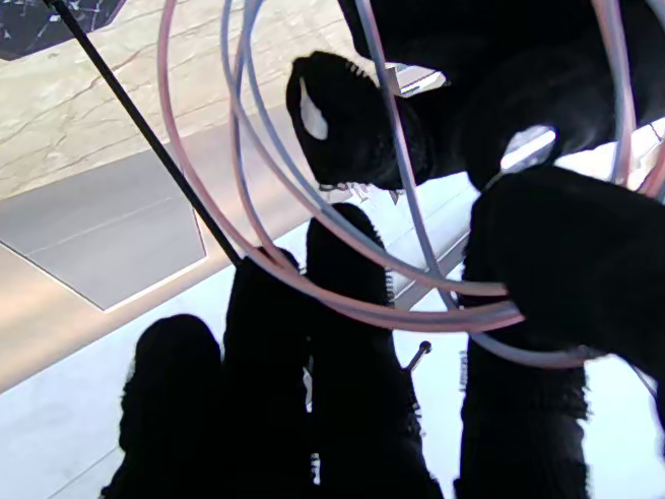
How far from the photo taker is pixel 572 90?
0.13 metres

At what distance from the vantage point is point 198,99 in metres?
0.48

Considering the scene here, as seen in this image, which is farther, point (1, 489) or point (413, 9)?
point (1, 489)

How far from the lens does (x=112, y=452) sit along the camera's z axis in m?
0.47

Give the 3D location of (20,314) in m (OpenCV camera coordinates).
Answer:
(-0.249, 0.052, 0.460)

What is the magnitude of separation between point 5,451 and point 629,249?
471mm

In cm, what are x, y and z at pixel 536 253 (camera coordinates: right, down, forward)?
(3.0, 0.1, 8.1)

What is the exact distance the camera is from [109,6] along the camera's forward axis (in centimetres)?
26.9

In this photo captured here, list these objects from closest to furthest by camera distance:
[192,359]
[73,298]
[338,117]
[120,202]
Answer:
[192,359]
[338,117]
[73,298]
[120,202]

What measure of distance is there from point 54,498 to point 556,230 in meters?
0.46

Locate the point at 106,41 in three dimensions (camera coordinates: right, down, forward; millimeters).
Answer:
(-128, -119, 321)

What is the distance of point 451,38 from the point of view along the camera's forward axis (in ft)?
0.48

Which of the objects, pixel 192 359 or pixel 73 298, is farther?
pixel 73 298

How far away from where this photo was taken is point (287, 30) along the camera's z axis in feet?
1.49

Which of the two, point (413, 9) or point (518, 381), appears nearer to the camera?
point (518, 381)

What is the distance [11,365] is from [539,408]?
442 mm

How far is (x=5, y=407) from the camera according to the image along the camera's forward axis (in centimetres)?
43.1

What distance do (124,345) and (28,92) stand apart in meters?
0.25

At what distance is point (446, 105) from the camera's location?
0.14m

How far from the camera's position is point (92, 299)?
498 mm

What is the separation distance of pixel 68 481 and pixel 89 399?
0.203 ft

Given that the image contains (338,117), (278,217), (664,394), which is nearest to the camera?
(664,394)
